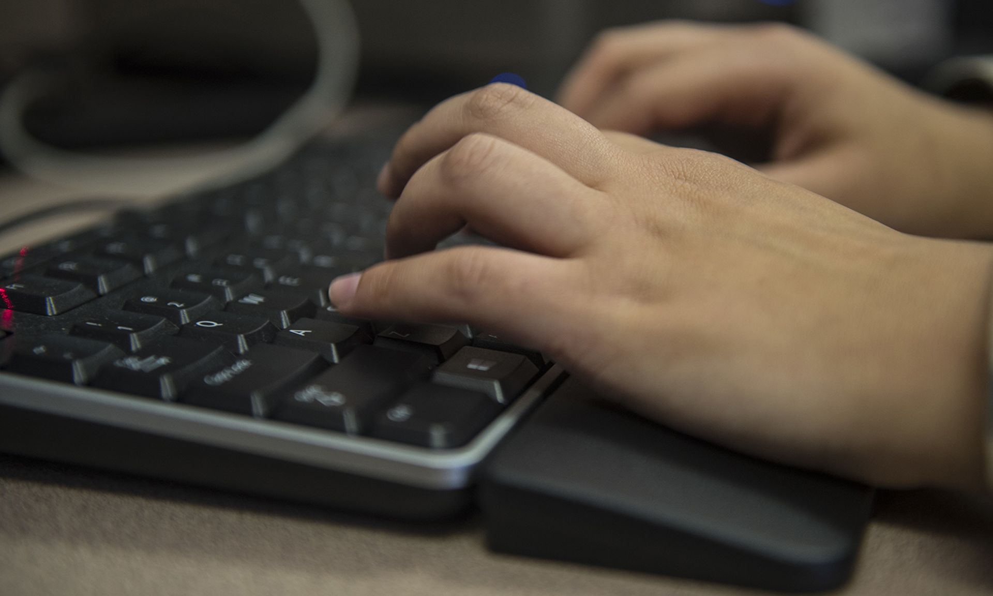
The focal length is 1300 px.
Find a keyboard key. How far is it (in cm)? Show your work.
Position in the image: (352, 389)
Opposite edges: (279, 419), (426, 358)
Size in pixels = √((426 − 279)² + (419 − 358)²) = 159 px
Physical size ≈ 3.0 cm
Depth = focal length × physical size / size in pixels = 1300 × 3.0 / 159 = 24.5 cm
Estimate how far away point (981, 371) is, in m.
0.24
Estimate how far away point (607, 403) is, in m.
0.26
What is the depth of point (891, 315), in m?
0.25
